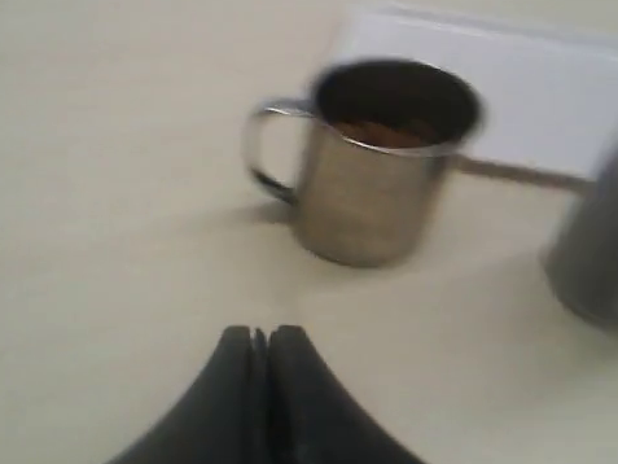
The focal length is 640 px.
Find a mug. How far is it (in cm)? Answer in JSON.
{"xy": [362, 198], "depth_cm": 27.8}
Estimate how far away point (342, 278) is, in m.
0.304
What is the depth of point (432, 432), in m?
0.250
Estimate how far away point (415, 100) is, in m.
0.302
